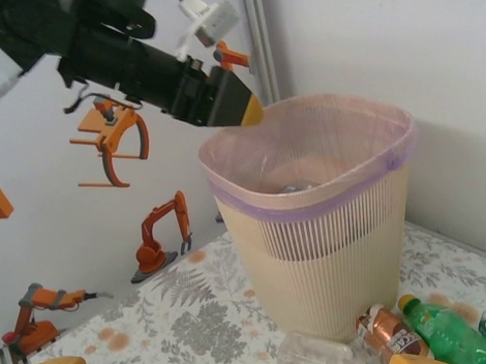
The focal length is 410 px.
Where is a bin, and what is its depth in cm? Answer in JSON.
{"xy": [316, 260], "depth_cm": 49.4}
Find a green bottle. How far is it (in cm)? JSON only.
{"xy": [452, 338], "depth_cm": 51.9}
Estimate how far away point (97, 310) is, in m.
0.898
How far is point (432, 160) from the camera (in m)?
0.727
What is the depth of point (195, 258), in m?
0.874
